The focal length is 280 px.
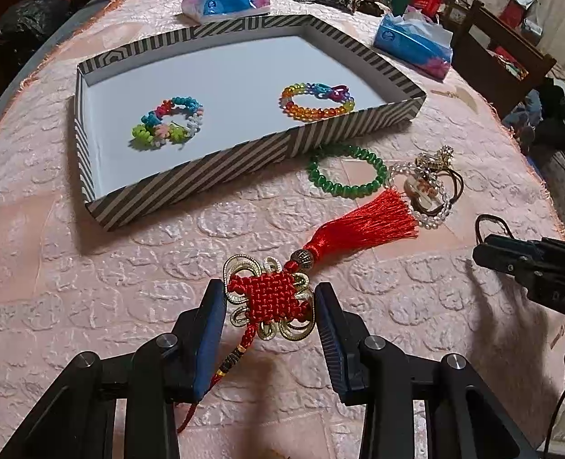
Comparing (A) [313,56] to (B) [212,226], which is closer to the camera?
(B) [212,226]

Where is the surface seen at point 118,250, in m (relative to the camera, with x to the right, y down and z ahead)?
(-0.110, 0.015, 0.166)

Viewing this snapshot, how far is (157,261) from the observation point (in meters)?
0.17

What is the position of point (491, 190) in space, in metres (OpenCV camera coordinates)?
(0.241, -0.043, 0.253)

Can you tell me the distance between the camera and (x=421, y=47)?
1.116 feet

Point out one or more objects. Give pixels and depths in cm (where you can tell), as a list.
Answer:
- rainbow bead bracelet (316,99)
- pastel bead bracelet (168,122)
- red tassel (368,222): 19.8 cm
- striped tray (200,167): 17.1 cm
- red Chinese knot (268,292): 12.2 cm
- green bead bracelet (346,172)

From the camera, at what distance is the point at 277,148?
197 millimetres

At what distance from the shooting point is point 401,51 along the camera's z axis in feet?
1.18

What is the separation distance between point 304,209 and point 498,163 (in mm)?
292

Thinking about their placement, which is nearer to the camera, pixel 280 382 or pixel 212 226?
pixel 280 382

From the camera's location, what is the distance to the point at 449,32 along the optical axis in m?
0.31

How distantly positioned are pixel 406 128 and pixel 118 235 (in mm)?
294

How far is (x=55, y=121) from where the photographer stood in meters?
0.21

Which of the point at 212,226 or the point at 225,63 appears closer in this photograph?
the point at 212,226

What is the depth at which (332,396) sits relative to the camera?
5.66 inches

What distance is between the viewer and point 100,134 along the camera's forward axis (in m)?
0.21

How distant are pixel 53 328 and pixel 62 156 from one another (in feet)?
0.52

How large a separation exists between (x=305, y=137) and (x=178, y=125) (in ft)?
0.37
